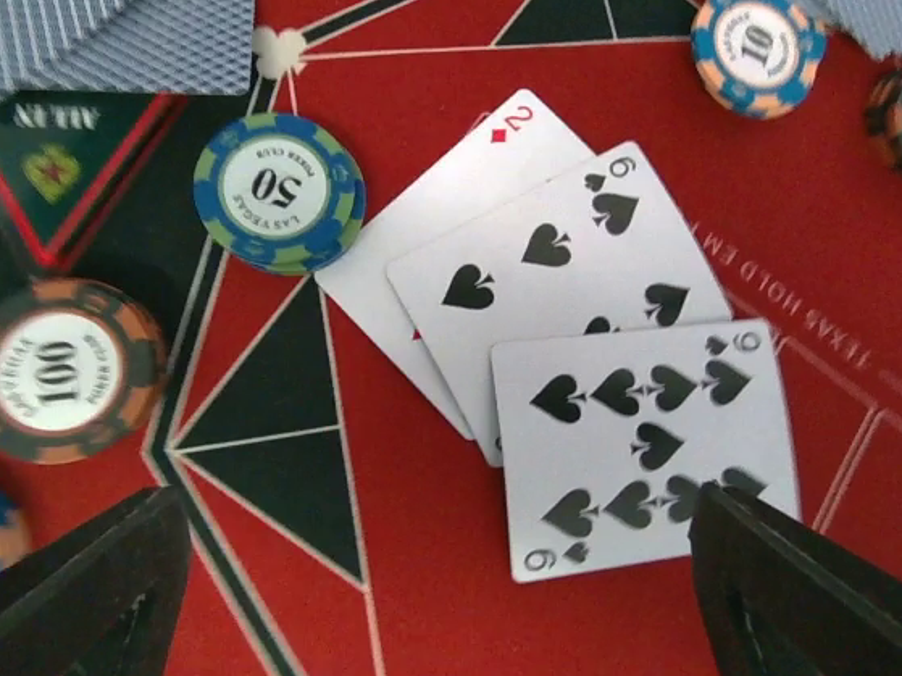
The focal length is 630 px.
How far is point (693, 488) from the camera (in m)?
0.172
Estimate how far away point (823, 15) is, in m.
0.200
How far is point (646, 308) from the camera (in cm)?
17.8
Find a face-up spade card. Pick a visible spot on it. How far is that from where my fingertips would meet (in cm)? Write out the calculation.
Where the fingertips would meet: pixel (439, 524), depth ≈ 9.5 cm
Face-up spade card: pixel (620, 421), depth ≈ 17.0 cm
Forward = object depth - fingertip depth = 17.0 - 9.5 = 7.5 cm
Right of the fingertips ≈ 5.0 cm
Down from the fingertips ≈ -0.1 cm
Distance = √(forward² + right² + down²) = √(7.5² + 5.0² + (-0.1)²) = 9.0 cm
